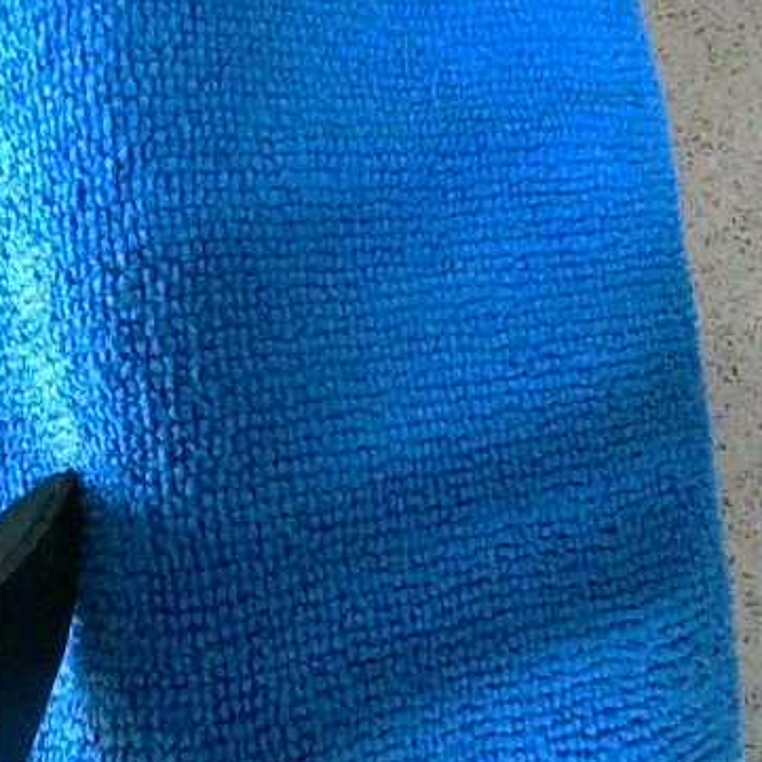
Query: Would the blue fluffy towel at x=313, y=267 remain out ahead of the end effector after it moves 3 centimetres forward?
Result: nope
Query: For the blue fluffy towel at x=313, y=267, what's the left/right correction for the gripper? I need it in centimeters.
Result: 1.2 centimetres to the left
